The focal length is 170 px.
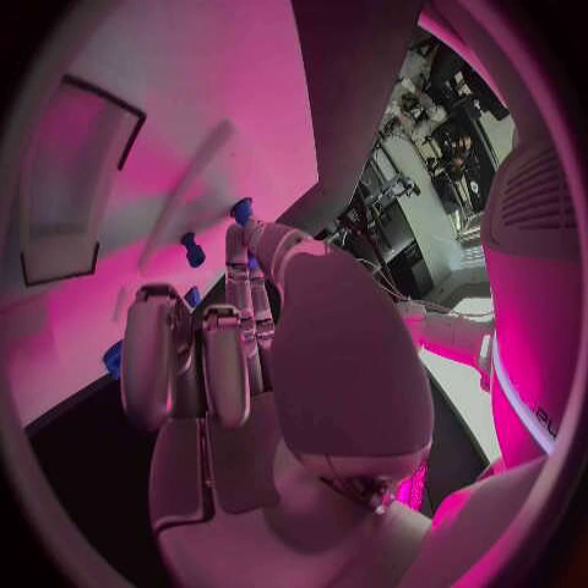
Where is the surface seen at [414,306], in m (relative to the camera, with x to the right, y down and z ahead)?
(0.352, 0.029, 0.385)

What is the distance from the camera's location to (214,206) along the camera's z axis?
0.108m

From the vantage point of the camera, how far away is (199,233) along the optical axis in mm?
119

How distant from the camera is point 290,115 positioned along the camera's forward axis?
0.087 meters

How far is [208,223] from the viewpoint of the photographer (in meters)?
0.119

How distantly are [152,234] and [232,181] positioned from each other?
0.062 metres

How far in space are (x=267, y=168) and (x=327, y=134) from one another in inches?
2.75

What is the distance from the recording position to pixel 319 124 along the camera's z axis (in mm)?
110

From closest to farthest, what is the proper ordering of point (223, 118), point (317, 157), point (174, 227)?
point (223, 118)
point (174, 227)
point (317, 157)

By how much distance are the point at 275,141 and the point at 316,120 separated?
41mm

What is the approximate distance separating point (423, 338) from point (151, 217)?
0.545 meters

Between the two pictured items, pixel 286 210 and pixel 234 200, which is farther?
pixel 286 210

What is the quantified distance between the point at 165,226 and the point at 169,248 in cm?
2.3

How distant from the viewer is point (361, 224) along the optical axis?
57.9cm

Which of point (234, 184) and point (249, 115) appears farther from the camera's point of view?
point (234, 184)

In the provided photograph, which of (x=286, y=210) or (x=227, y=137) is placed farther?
(x=286, y=210)

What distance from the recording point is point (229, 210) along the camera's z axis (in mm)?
126

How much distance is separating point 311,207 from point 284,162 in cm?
17.9

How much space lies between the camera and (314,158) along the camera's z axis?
15.4 centimetres

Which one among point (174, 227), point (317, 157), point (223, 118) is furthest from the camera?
point (317, 157)

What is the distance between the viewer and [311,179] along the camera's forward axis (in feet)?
0.634

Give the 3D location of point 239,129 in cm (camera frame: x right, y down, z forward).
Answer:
(-2.8, -7.5, 7.3)

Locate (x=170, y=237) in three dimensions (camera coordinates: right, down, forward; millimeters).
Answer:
(-83, -32, 96)
